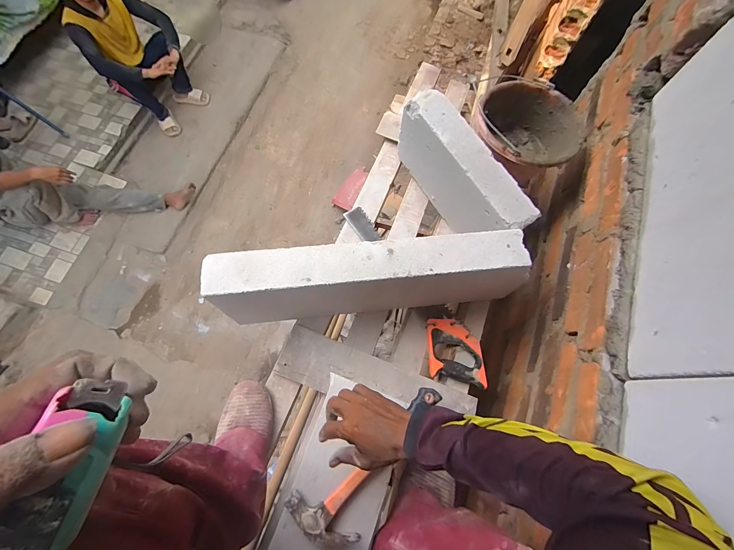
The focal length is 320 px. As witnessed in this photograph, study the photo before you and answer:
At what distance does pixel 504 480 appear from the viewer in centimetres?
31.1

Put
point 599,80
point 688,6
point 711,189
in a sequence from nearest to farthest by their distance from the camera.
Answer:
point 711,189
point 688,6
point 599,80

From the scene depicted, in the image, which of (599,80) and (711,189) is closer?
(711,189)

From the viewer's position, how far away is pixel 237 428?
587mm

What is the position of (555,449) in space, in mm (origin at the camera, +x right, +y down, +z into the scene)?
(172, 160, 292)

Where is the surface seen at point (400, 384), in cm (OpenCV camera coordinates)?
(7.0, 22.7, 66.4)

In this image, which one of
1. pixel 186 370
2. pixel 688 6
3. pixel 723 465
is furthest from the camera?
pixel 186 370

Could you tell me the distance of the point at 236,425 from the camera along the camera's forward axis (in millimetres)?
594

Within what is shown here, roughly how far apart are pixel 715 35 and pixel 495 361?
0.84 meters

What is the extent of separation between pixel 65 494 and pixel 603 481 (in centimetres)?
35.4

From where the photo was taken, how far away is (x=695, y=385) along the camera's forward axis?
380 millimetres

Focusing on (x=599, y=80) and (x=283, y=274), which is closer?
(x=283, y=274)

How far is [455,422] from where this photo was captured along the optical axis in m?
0.38

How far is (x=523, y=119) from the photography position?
2.762ft

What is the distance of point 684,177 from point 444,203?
42.6 centimetres

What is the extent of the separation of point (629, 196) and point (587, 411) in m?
0.41

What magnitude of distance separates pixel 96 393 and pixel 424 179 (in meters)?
0.77

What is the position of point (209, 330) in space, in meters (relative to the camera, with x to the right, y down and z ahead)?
(-1.087, 0.381, 2.205)

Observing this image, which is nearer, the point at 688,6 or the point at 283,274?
the point at 283,274

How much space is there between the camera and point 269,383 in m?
0.66

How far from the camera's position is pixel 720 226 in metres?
0.42

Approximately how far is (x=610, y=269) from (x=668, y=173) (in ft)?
0.62

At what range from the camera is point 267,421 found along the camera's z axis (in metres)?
0.61
